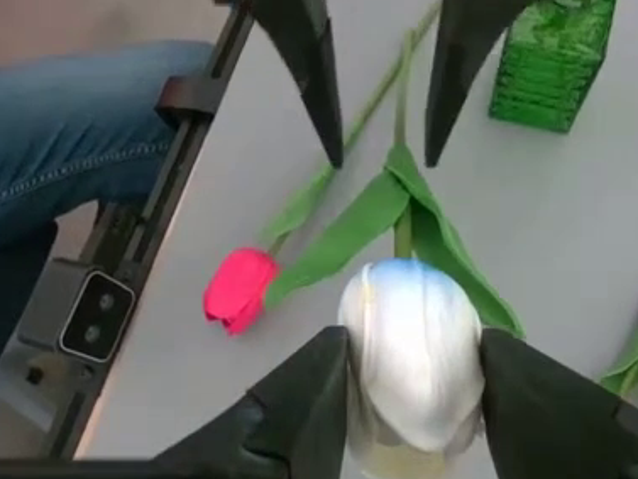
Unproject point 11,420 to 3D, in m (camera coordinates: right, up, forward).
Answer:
(-0.623, -0.369, 1.157)

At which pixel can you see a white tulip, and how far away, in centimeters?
[410,349], 9.7 centimeters

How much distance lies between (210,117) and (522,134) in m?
0.201

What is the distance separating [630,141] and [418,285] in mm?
282

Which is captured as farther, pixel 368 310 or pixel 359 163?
pixel 359 163

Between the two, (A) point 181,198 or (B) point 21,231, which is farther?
(B) point 21,231

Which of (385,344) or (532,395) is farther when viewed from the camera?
(385,344)

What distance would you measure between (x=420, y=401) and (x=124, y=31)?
1666 mm

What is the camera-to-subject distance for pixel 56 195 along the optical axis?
2.163ft

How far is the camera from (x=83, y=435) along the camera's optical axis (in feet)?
1.011

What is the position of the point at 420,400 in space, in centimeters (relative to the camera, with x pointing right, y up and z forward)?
(1.8, -2.8, 9.4)

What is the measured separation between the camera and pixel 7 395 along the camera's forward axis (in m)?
1.107

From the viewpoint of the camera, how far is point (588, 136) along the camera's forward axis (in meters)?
0.323

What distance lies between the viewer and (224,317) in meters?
0.295

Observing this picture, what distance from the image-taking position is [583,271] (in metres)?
0.295

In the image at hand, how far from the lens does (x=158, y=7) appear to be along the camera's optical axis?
156.7 centimetres

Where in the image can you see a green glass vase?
(550, 44)

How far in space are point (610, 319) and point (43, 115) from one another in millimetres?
586

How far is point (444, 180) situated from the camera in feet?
1.076
